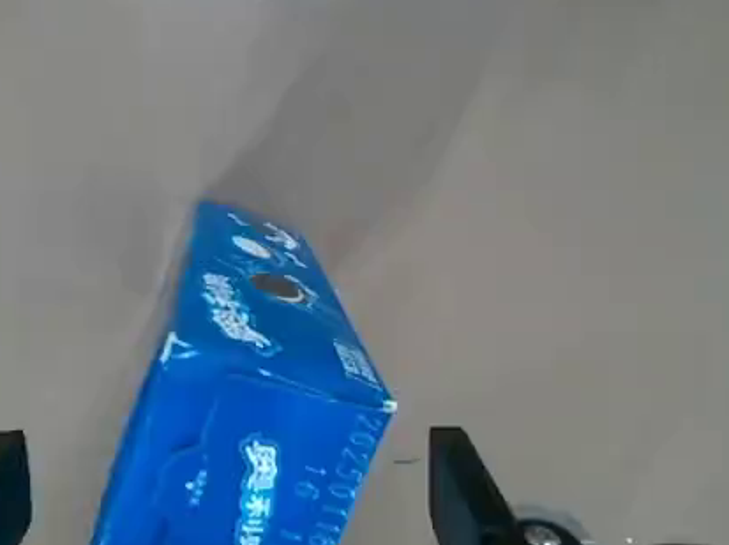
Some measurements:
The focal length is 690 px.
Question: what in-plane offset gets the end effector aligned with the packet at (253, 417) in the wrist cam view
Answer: Needs 0.004 metres right and 0.008 metres up to point at the packet at (253, 417).

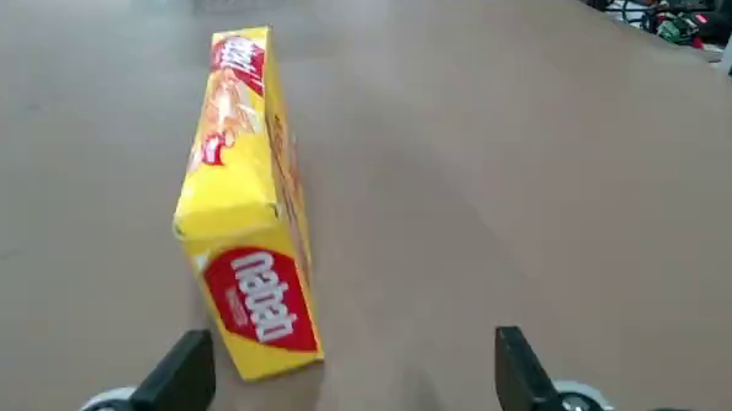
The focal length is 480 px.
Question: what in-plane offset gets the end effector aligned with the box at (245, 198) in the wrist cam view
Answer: Needs 0.038 metres left and 0.042 metres up to point at the box.

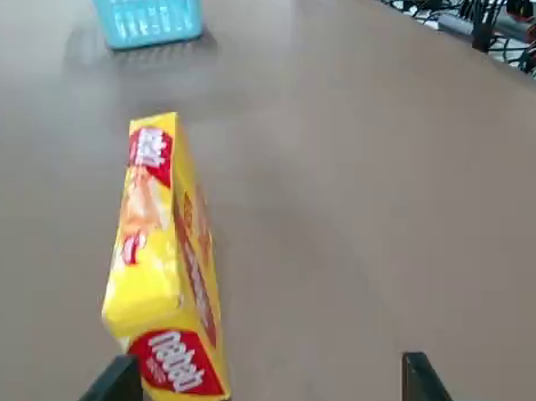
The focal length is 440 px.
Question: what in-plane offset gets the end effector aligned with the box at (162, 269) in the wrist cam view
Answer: Needs 0.055 metres left and 0.017 metres up to point at the box at (162, 269).

